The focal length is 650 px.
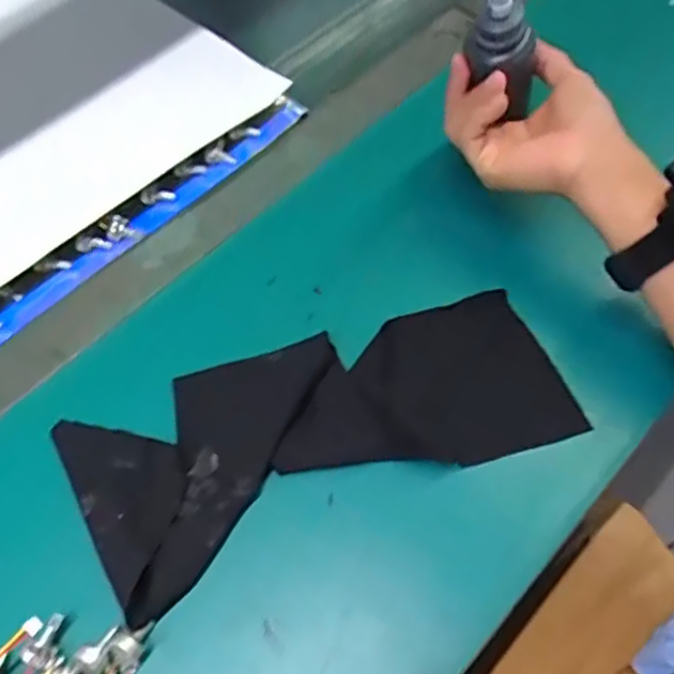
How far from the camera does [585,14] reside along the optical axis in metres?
0.686

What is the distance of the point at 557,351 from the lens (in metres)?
0.433

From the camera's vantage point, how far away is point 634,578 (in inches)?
20.01

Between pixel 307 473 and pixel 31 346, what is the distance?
0.212 m

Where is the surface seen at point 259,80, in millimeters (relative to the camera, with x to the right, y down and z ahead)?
(-67, -221, 567)

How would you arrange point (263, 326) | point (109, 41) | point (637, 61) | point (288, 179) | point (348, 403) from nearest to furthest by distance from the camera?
point (348, 403) → point (263, 326) → point (288, 179) → point (109, 41) → point (637, 61)

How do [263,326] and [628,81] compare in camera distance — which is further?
[628,81]

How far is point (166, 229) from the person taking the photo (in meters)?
0.491

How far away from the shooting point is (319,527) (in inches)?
14.66

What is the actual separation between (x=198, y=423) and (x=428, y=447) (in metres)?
0.142

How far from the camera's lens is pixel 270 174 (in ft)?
1.721

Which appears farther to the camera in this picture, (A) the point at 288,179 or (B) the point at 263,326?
(A) the point at 288,179

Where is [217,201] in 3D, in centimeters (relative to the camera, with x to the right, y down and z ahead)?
(-9.3, -10.5, 50.9)

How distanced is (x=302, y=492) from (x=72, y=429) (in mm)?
153

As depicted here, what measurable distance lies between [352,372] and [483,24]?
23.3 cm

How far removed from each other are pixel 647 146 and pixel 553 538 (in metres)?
0.709

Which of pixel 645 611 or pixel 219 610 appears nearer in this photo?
pixel 219 610

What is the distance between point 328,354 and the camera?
1.379 ft

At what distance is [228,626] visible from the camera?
34.9 cm

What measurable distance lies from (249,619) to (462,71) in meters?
0.369

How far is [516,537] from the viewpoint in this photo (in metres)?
0.373

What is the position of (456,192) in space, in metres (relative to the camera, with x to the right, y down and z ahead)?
(0.088, -0.107, 0.489)

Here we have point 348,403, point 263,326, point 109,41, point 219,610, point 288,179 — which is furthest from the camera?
point 109,41
